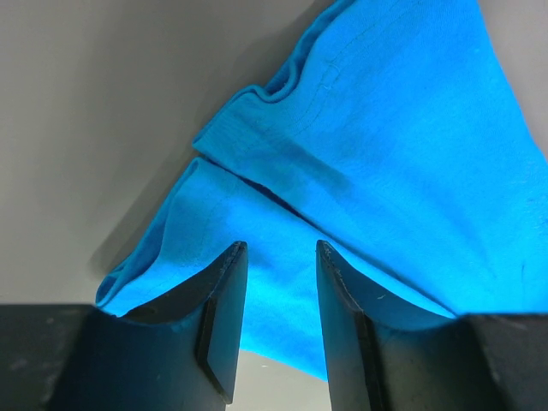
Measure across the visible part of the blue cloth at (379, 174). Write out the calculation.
Actual span: about 20.9 cm
Edges: (137, 247), (526, 130)
Apparent span = sqrt((526 - 137)^2 + (247 - 130)^2) = 406 px
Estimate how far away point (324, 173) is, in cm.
15.9
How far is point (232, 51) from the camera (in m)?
0.129
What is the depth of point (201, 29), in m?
0.122
